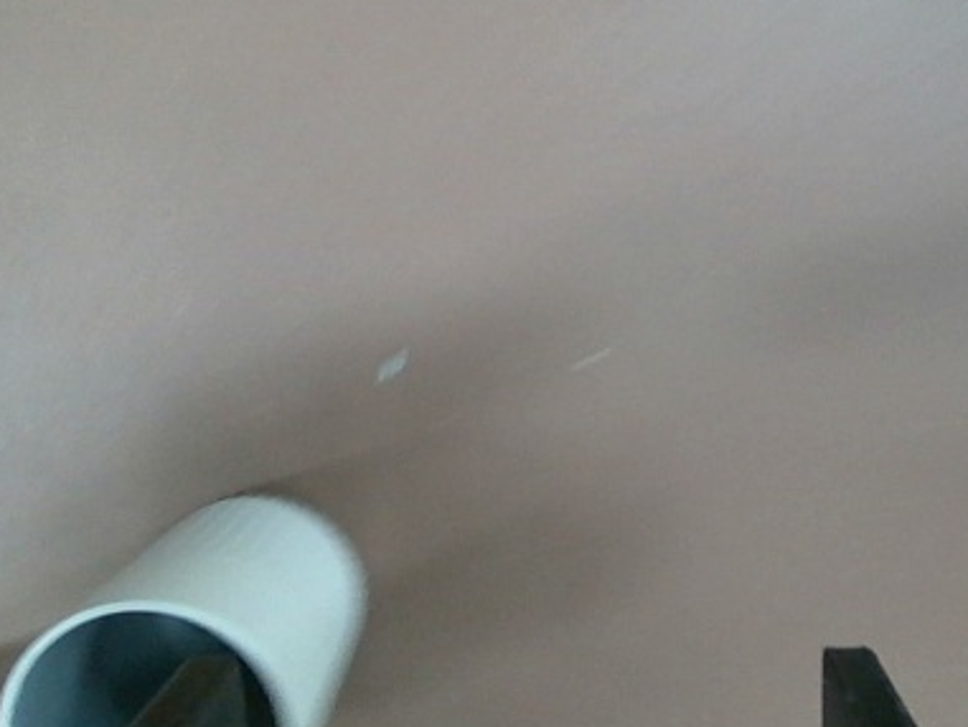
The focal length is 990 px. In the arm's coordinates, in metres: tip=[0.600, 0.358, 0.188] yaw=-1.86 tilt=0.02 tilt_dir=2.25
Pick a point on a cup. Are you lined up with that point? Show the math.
Cup: pixel (257, 580)
Spot straight below the gripper: (569, 414)
Error right in the image ≈ -0.092 m
Error up in the image ≈ -0.036 m
Image right, in the arm's axes = (cos(yaw), sin(yaw)) = (cos(-1.86), sin(-1.86)) = (-0.285, -0.958)
Image up, in the arm's axes = (-sin(yaw), cos(yaw)) = (0.958, -0.285)
Move = error right × image right + error up × image up = -0.092 × (-0.285, -0.958) + (-0.036) × (0.958, -0.285) = (-0.008, 0.098) m
New position = tip + move = (0.600, 0.358) + (-0.008, 0.098) = (0.592, 0.456) m
Length of the move = √((-0.008)² + 0.098²) = 0.098 m
Lined up (within 0.02 m)? 0.098 ≥ 0.02, so no
